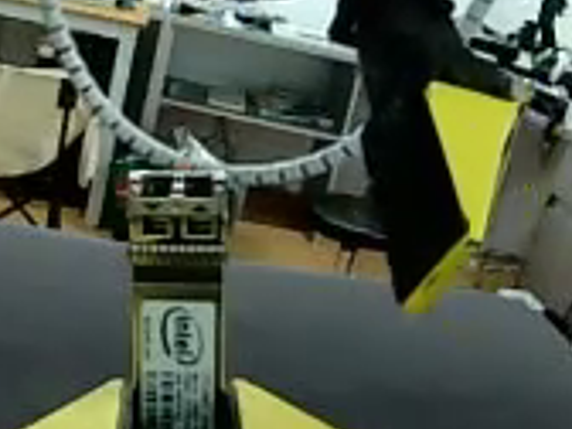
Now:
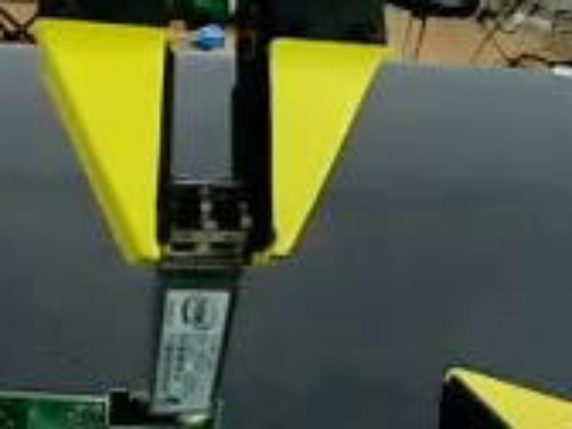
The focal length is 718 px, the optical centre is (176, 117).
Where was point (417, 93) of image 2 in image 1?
[362, 304]
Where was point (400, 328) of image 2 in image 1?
out of view
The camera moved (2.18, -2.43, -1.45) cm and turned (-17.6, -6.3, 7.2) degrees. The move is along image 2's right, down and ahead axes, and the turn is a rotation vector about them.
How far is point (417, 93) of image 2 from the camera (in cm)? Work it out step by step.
In image 1: (362, 304)
Lens distortion: too large to triangulate
Depth by eye: about 57.7 cm
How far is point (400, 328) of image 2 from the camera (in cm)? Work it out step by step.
In image 1: out of view, so can't triangulate
Depth by eye: about 36.4 cm
